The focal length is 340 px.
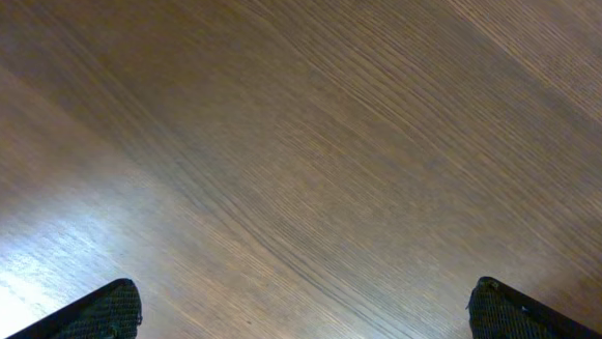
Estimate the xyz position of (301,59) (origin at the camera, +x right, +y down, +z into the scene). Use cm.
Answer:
(0.0, -9.6, 29.6)

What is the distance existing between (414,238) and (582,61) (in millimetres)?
205

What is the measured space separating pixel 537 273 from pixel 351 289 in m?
0.17

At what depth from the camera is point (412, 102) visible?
0.957 feet

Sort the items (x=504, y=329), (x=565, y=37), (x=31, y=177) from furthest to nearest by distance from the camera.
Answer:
(x=31, y=177)
(x=565, y=37)
(x=504, y=329)

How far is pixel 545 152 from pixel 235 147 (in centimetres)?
27.5

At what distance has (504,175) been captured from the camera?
11.50 inches

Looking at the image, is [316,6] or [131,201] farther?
[131,201]

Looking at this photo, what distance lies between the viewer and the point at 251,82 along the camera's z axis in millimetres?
303

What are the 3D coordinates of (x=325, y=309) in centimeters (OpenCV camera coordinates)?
(2.4, 13.6, 32.3)

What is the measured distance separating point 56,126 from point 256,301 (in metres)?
0.26

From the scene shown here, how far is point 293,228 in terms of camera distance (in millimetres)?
316

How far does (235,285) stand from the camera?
0.33 m

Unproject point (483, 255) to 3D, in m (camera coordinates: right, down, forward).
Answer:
(0.168, 0.079, 0.302)

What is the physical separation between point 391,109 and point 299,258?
161 millimetres

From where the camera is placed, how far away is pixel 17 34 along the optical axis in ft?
1.04

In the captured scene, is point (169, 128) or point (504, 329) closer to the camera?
point (504, 329)

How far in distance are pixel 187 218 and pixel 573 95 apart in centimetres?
36.1

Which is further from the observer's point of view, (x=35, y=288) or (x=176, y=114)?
(x=35, y=288)

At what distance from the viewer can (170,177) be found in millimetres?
321

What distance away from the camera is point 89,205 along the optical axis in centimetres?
33.3

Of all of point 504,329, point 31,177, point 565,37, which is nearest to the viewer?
point 504,329

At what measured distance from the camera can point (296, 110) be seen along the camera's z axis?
30.2 cm
